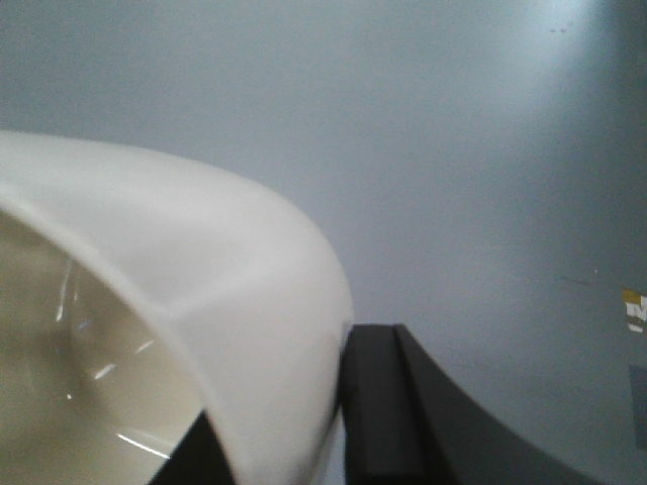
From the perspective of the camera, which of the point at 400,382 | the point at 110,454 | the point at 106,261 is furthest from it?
the point at 110,454

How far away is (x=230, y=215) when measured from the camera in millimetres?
101

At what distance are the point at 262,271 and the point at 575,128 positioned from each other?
5.108 ft

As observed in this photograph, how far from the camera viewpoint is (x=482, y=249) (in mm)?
1267

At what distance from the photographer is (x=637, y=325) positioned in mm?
1155

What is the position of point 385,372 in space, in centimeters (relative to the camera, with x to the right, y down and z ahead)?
(1.3, 2.9, 10.0)

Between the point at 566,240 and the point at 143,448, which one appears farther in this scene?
the point at 566,240

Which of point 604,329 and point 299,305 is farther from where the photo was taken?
point 604,329

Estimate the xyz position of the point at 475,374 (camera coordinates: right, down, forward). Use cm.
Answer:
(33.6, 32.8, 110.8)

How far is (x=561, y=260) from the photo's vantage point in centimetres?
124.4

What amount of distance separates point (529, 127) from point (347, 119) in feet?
1.713

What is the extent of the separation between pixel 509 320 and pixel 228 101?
2.971 ft

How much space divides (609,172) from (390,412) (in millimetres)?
1506

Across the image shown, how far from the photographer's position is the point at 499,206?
4.357 ft

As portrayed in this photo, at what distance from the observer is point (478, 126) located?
1.453m

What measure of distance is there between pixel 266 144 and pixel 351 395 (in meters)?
1.350

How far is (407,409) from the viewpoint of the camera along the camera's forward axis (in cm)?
8.9

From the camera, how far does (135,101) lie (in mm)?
1229

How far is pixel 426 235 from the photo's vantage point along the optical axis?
1.293m

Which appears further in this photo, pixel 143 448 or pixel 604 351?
pixel 604 351

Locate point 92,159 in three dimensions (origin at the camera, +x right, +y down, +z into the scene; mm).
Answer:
(-48, -14, 106)

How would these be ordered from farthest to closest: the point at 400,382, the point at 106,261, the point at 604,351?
the point at 604,351
the point at 400,382
the point at 106,261

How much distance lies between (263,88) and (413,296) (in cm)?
62.0
